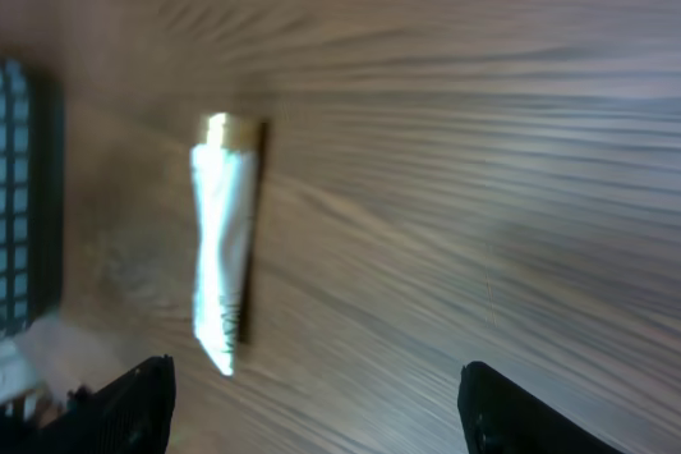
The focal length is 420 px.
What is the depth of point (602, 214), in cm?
21.4
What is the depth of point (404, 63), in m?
0.267
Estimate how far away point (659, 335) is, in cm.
20.5
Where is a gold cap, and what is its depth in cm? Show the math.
Pixel: (229, 132)
Endpoints: (199, 125), (258, 137)
Span in pixels = √((258 - 199)² + (137 - 125)²) = 60 px
Actual span ≈ 4.5 cm
Depth = focal length × actual span / span in pixels = 420 × 4.5 / 60 = 31.5 cm
